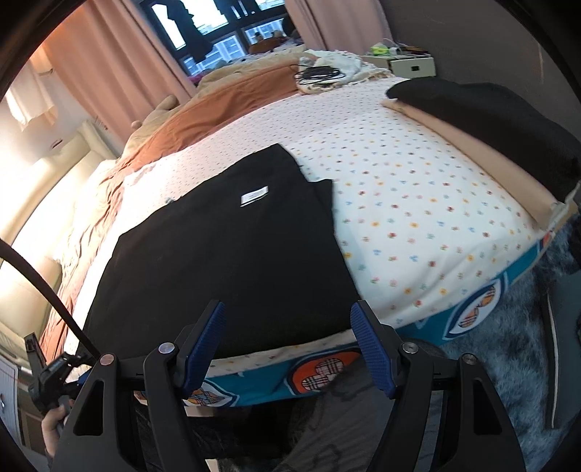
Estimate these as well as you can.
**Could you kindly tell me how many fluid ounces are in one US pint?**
16 US fluid ounces

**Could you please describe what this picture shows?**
A black two-fingered gripper faces a bed with a white patterned sheet, on which a piece of black clothing is spread out, in a room with curtains and a window.

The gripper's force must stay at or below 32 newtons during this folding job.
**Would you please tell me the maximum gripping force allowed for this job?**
32 newtons

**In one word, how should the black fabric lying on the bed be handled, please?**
Gently

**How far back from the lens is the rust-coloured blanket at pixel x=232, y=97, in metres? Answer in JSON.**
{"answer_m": 0.867}

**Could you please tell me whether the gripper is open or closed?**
It is open

